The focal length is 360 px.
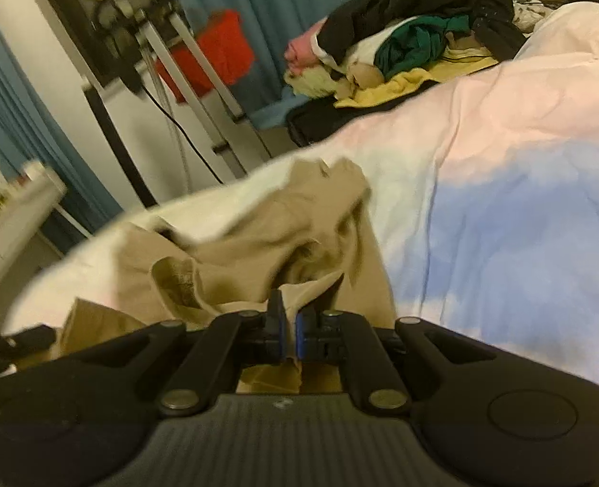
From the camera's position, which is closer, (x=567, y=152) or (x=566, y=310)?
(x=566, y=310)

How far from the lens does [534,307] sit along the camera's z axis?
0.172m

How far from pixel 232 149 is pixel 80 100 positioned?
1.041 m

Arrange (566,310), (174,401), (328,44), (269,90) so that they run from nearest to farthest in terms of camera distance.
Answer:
(174,401), (566,310), (328,44), (269,90)

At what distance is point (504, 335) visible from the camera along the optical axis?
6.82 inches

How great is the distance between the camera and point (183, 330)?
3.38 inches

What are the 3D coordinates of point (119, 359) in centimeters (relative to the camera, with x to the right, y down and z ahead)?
(-4.1, 2.8, 7.2)

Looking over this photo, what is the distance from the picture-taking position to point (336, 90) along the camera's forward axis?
960 millimetres

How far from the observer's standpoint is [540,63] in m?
0.282

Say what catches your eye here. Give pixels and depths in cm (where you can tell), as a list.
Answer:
- crumpled beige garment (280, 221)
- red box (218, 50): 90.0 cm
- pale pink-and-blue duvet (518, 212): 21.4 cm
- stand (182, 58): 91.8 cm
- bed (518, 164): 24.0 cm

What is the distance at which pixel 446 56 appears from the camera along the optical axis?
0.791m

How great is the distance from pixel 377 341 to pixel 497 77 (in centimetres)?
35.4

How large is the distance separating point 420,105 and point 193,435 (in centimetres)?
38.6

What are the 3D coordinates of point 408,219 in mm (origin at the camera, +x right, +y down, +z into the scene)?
(84, -18, 264)

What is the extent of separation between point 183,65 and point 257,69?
32.2 centimetres

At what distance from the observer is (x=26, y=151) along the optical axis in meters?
1.432

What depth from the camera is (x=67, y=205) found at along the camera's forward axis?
1.616m

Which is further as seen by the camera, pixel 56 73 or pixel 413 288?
pixel 56 73
